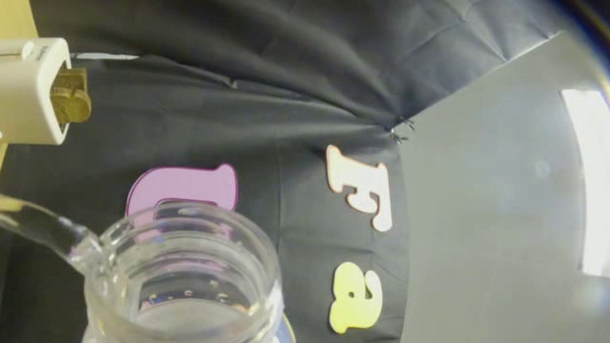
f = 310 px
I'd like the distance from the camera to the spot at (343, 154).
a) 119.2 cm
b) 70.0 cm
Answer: a
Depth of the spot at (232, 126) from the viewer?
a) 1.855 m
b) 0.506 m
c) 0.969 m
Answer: c
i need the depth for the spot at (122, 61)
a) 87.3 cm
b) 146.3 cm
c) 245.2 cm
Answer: a
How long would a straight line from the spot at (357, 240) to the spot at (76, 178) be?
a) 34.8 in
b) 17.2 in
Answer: a
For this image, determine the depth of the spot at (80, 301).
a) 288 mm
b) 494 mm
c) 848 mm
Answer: b
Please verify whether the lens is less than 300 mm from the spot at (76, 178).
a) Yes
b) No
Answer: b
